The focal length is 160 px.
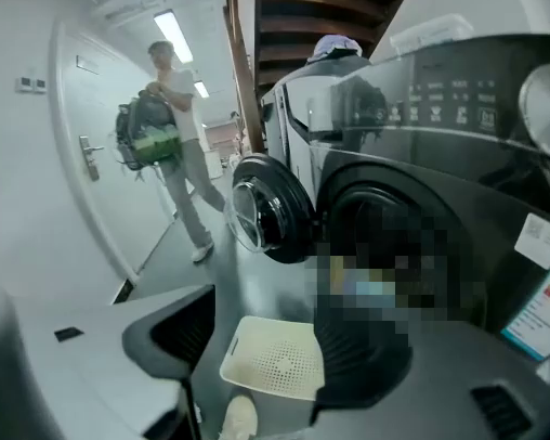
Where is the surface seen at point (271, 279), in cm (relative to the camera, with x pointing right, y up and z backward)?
(-2.0, -35.7, -96.0)

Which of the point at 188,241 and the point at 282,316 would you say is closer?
the point at 282,316

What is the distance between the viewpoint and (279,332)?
0.56 metres

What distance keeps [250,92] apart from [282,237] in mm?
1577

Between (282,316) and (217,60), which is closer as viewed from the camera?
(282,316)

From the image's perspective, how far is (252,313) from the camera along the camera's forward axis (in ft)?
2.53

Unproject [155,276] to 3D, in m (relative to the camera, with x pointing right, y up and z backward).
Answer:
(-0.921, -0.460, -1.056)

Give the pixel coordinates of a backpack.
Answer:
(169, 140)

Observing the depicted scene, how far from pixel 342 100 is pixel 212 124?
5.09m

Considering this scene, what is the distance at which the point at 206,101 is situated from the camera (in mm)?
3772

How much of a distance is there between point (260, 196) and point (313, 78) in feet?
1.81

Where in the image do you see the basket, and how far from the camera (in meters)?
(277, 357), 0.468 meters

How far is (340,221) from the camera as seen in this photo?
44.7 centimetres

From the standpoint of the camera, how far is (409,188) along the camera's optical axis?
184 mm

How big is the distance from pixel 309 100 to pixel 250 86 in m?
1.44

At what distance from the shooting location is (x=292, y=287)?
88.0 cm

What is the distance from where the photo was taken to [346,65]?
0.50m

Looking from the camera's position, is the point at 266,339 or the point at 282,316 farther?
the point at 282,316

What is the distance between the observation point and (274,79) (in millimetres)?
1330
